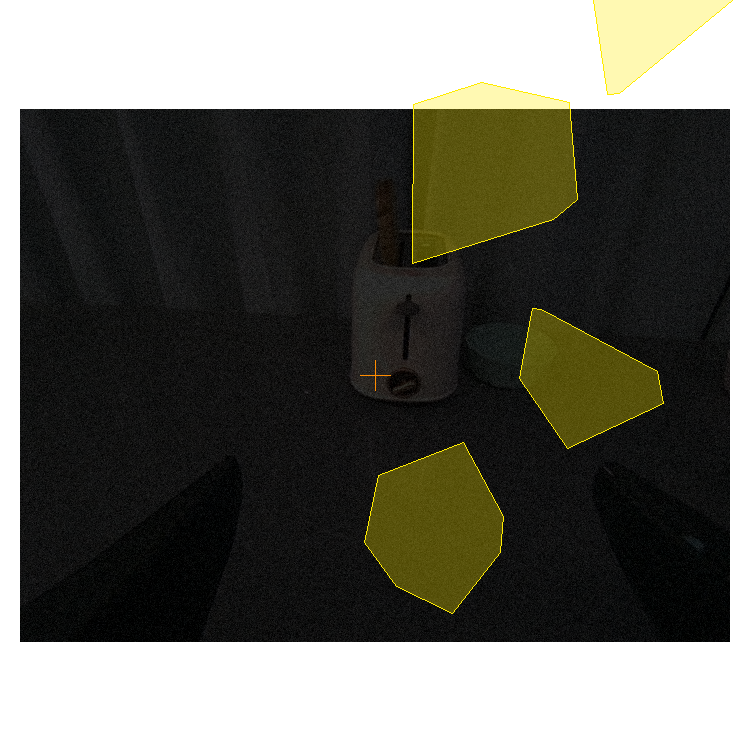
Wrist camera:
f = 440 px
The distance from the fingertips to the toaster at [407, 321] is 0.378 m.
